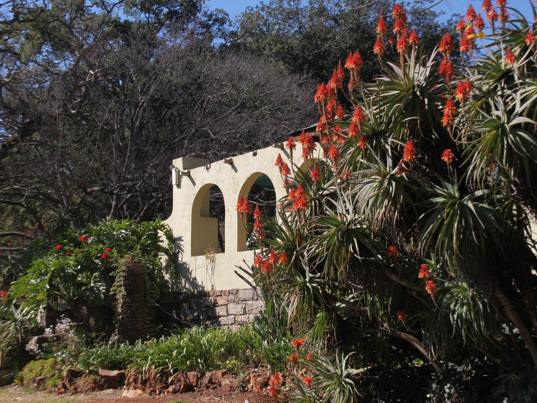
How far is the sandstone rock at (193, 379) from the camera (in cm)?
747.3
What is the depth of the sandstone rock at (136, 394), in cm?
761.3
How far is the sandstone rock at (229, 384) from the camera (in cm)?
710.5
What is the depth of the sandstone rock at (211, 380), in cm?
735.9
